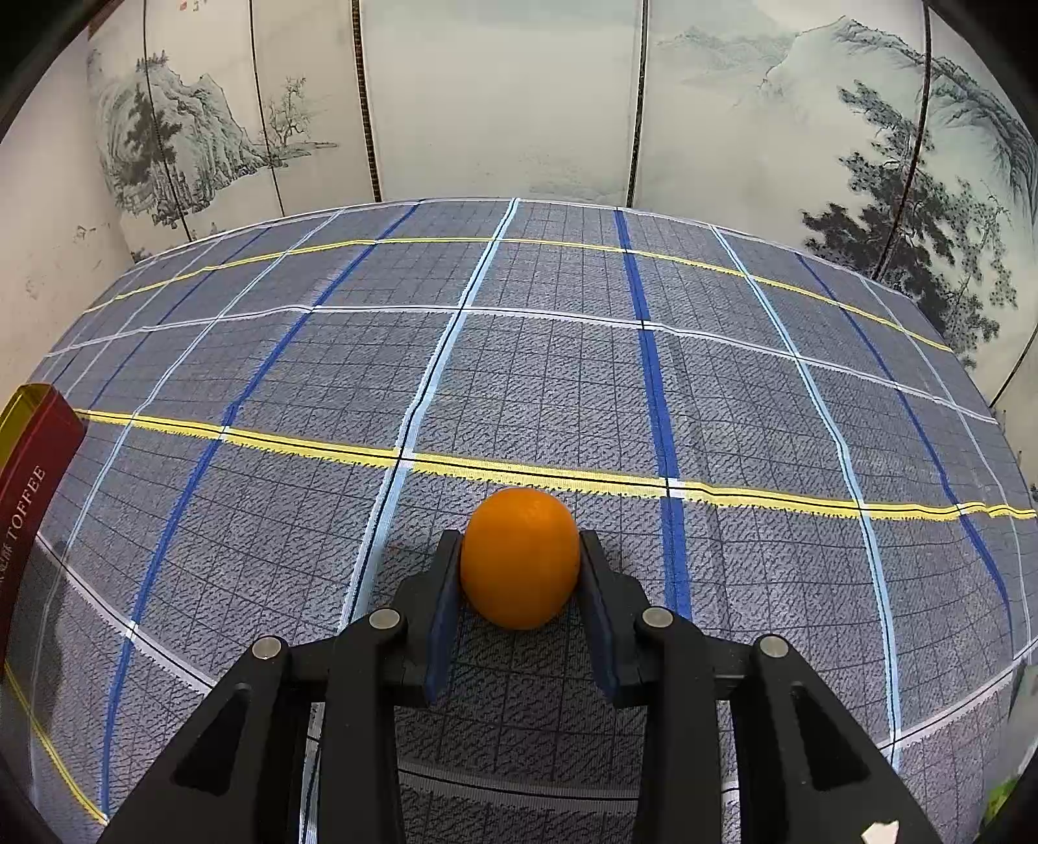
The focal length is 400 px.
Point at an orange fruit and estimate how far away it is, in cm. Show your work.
Pixel: (520, 546)
Edge pixels: (460, 558), (579, 558)
Apparent size = 579 - 460 = 119 px
Actual size ≈ 3.1 cm
Depth = focal length × actual size / apparent size = 400 × 3.1 / 119 = 10.4 cm
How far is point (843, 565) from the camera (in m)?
0.115
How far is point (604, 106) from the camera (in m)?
0.477
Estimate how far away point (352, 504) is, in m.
0.139
